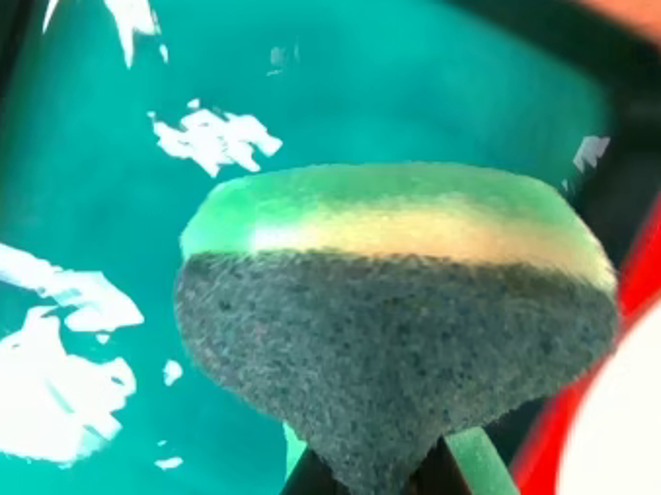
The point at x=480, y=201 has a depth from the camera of 74 millimeters.
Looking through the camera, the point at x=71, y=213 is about 199 millimeters away.
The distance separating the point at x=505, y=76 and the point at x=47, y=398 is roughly 180 millimeters.
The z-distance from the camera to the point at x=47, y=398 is 215 millimeters.
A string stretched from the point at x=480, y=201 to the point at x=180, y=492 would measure 188 millimeters.
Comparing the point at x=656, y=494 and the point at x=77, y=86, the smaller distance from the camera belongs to the point at x=77, y=86.
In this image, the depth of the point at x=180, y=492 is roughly 225 millimeters.
